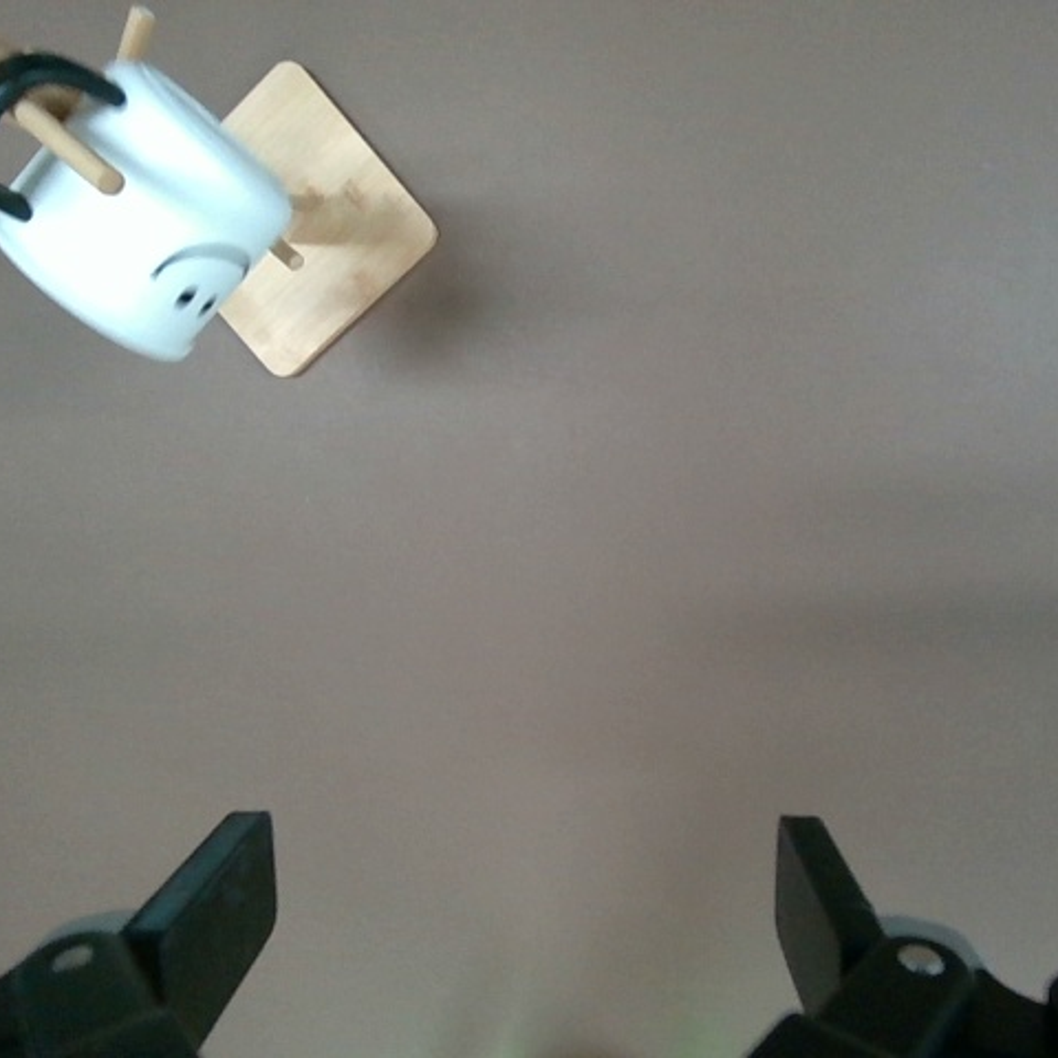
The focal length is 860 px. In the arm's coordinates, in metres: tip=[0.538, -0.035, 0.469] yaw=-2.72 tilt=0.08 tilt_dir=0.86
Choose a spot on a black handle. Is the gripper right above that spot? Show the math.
Black handle: pixel (27, 71)
Going straight down, the gripper lands at: (615, 543)
Offset right in the picture ≈ -0.191 m
Offset up in the picture ≈ 0.211 m
Picture right, in the arm's axes = (cos(yaw), sin(yaw)) = (cos(-2.72), sin(-2.72)) = (-0.912, -0.409)
Picture up, in the arm's axes = (-sin(yaw), cos(yaw)) = (0.409, -0.912)
Move = offset right × picture right + offset up × picture up = -0.191 × (-0.912, -0.409) + 0.211 × (0.409, -0.912) = (0.260, -0.114) m
Goal = tip + move = (0.538, -0.035) + (0.260, -0.114) = (0.798, -0.149) m
Distance to move = √(0.260² + (-0.114)²) = 0.284 m
Lined up (within 0.02 m)? 0.284 ≥ 0.02, so no
